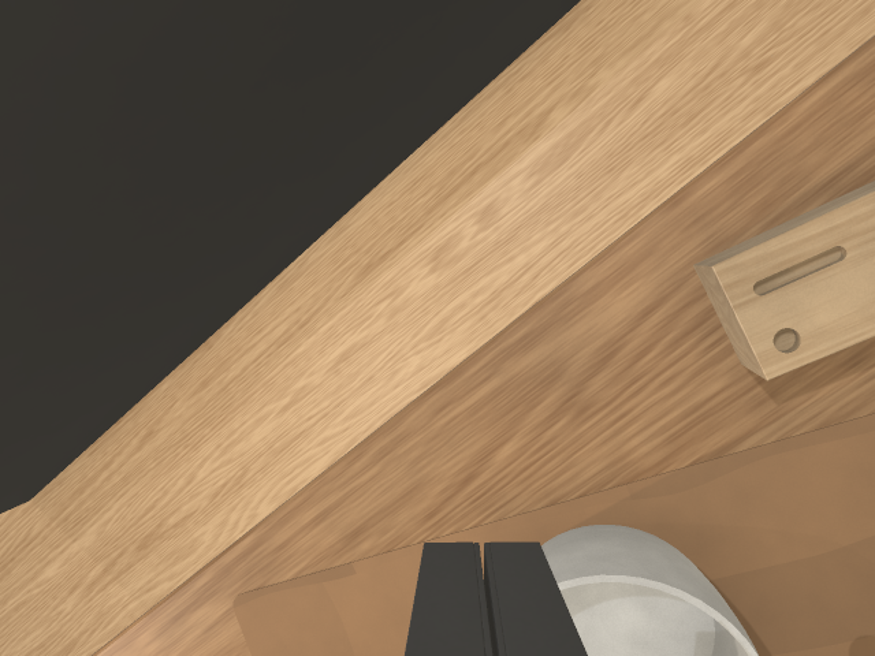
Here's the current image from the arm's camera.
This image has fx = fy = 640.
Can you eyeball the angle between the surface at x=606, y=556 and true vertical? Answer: 4°
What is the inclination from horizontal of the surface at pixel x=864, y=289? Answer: 0°
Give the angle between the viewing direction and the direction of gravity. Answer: 13°
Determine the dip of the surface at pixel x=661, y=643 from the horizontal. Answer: 0°
